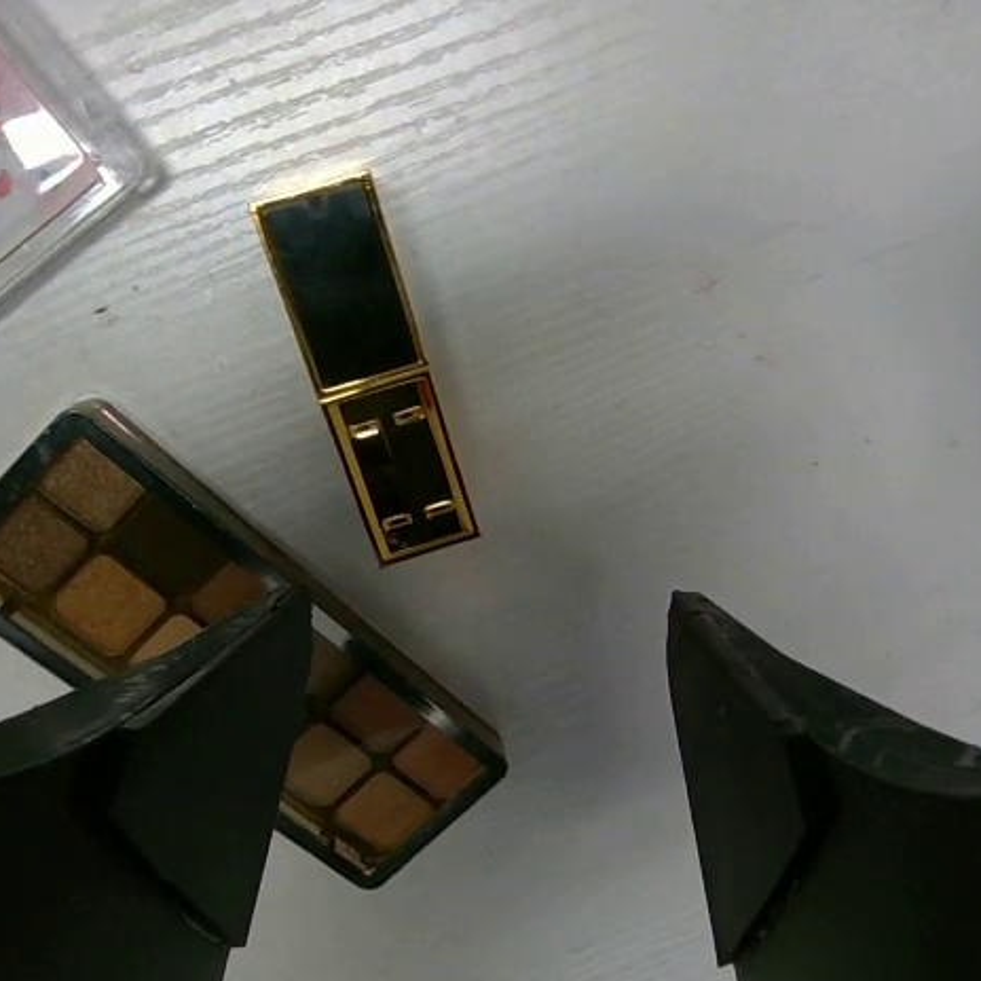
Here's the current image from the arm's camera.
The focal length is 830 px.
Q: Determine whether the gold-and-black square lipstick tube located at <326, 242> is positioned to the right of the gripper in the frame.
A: No
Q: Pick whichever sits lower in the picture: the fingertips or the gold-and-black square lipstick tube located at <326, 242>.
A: The fingertips
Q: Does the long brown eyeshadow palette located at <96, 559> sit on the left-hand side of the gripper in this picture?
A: Yes
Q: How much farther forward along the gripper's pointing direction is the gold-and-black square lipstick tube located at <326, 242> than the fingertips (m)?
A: 0.053 meters
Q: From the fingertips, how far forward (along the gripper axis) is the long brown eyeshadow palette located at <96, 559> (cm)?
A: 2.4 centimeters
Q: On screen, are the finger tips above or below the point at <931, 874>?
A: Above
